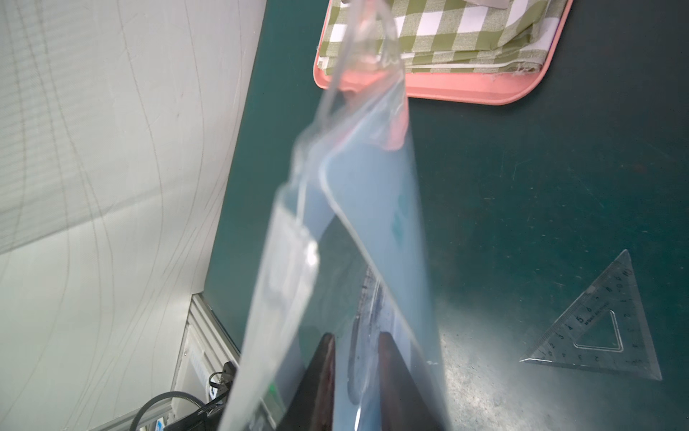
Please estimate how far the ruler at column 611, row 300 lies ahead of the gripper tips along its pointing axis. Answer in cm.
That'd be 7.6 cm.
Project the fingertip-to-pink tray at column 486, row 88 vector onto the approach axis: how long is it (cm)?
Estimated 21.0 cm.
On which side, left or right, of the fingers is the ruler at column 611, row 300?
Going by the photo, right.
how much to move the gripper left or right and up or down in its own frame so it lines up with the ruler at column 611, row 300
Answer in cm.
It's 19.8 cm right and 5.3 cm down in the gripper's frame.
